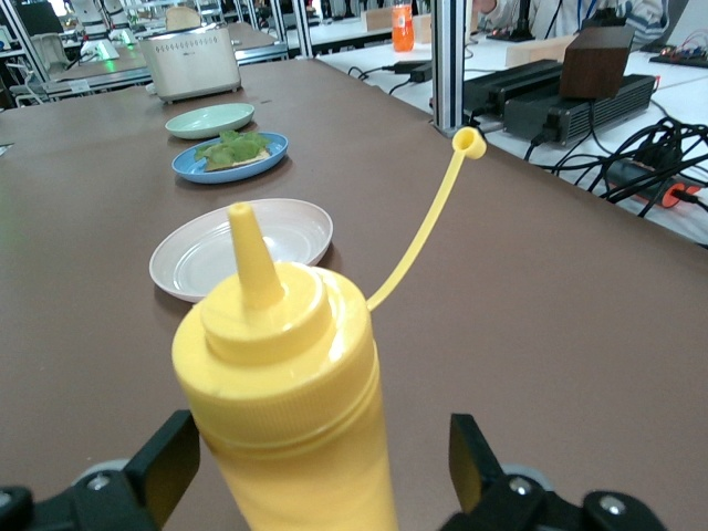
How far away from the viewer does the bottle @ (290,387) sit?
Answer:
10.7 cm
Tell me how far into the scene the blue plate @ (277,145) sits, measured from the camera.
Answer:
75.1 cm
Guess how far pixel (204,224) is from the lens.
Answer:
52.1 cm
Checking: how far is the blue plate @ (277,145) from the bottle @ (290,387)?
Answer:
70.0 cm
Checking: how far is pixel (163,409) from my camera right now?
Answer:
31.8 cm
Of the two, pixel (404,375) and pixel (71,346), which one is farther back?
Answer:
Pixel (71,346)
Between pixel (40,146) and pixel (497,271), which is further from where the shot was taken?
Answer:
Pixel (40,146)
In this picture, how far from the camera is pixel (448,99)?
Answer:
73.7 cm
